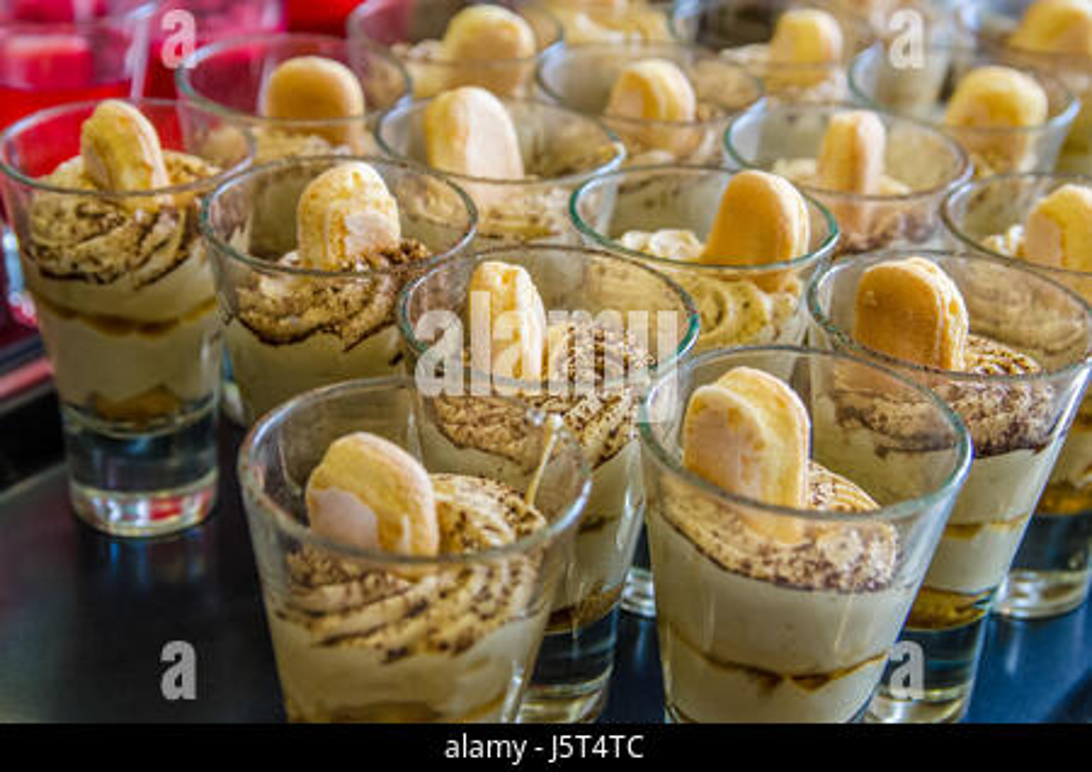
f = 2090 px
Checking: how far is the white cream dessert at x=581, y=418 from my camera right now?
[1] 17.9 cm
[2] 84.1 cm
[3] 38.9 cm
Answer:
[3]
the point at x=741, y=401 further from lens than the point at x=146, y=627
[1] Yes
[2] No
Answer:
[2]
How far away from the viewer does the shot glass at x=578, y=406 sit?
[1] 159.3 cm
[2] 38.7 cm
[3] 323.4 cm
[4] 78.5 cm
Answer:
[2]
